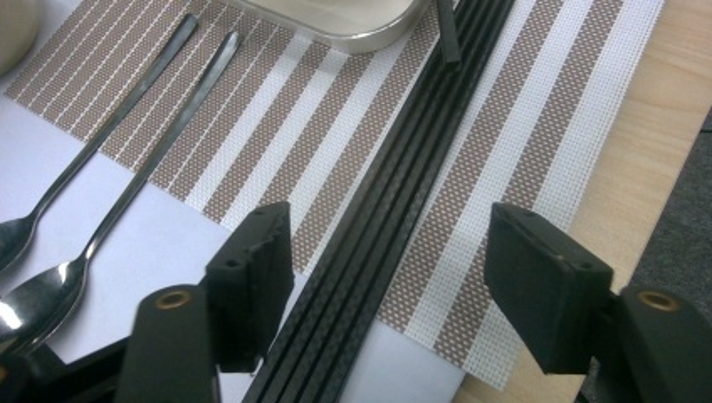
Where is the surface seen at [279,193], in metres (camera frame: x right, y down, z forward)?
(-0.033, -0.004, 0.161)

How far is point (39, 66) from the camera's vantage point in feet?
0.71

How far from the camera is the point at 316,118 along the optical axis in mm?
170

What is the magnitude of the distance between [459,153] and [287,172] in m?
0.07

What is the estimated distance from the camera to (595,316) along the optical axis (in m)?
0.07

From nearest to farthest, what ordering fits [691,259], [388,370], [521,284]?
1. [521,284]
2. [388,370]
3. [691,259]

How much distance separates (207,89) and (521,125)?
0.15m

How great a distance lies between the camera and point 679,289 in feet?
2.19

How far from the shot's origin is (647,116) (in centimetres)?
16.2

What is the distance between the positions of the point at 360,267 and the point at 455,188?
5.0 cm

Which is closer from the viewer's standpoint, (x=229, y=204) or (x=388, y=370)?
(x=388, y=370)

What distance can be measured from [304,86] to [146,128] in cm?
8.5

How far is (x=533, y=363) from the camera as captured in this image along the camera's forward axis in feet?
0.46

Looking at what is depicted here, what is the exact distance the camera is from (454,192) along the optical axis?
0.15 meters

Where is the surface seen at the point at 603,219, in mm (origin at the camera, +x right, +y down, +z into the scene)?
(105, 7, 152)

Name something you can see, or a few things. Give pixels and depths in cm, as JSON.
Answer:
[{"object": "chopsticks", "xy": [395, 209], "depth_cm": 14.6}, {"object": "striped mat", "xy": [519, 126], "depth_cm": 15.1}]

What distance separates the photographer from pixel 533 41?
16.3 cm

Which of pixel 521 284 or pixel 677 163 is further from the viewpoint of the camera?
pixel 677 163
